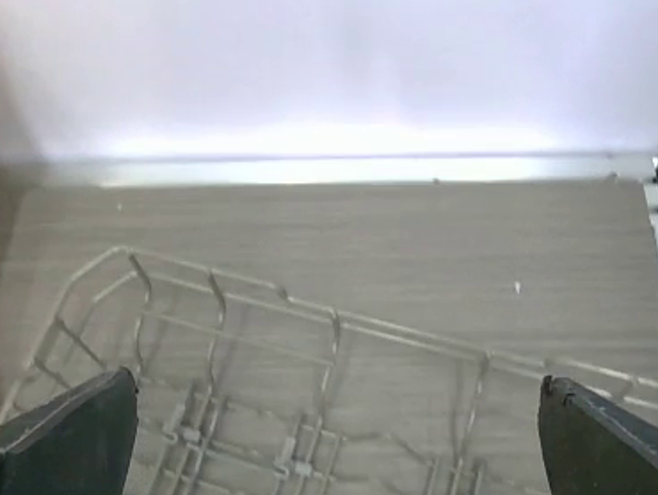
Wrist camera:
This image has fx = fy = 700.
what is distance of the point at column 582, row 413 to the camera 11.9cm
Guess how far the point at column 502, row 130 is from the lens. 59.1cm
Which is farther out, the point at column 434, row 143 or the point at column 304, row 467? The point at column 434, row 143
The point at column 280, row 104: less than 88cm from camera? Yes
Please verify whether the lens is less than 90cm from the point at column 610, row 267. Yes
Please tell me the depth of the point at column 527, row 337 as seen from the camera. 51.3cm
